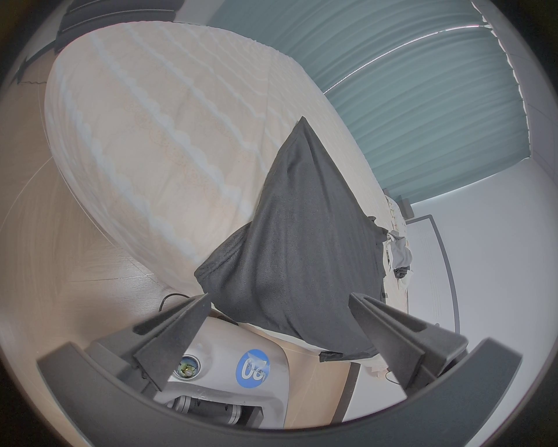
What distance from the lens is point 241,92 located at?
222 millimetres

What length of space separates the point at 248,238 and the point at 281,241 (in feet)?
0.145

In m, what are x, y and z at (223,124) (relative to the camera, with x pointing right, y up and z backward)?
(-0.072, 0.133, -0.175)

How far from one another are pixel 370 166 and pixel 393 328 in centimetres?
197.7

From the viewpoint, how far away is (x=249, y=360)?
26.0cm

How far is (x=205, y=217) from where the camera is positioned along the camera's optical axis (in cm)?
13.8

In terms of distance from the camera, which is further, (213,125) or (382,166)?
(382,166)

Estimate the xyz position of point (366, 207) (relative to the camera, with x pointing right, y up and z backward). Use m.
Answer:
(0.367, 0.067, -0.575)

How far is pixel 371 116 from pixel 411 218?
127.5cm

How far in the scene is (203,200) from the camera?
0.139 metres

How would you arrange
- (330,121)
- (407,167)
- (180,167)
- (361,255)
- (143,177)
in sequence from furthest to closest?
(407,167) → (330,121) → (361,255) → (180,167) → (143,177)

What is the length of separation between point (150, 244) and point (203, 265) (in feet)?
0.225

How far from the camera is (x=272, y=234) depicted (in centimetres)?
17.8

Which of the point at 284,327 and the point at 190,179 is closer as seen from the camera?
the point at 190,179

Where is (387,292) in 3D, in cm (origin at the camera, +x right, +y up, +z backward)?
(48.6, -30.3, -54.7)

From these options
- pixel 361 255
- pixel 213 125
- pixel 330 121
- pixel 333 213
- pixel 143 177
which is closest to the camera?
pixel 143 177

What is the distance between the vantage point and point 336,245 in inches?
11.27

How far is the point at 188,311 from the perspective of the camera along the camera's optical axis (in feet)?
0.224

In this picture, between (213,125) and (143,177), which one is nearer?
(143,177)

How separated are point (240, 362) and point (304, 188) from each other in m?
0.367

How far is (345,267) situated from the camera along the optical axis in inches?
11.48

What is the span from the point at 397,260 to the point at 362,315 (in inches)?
33.17

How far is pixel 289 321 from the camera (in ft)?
0.578
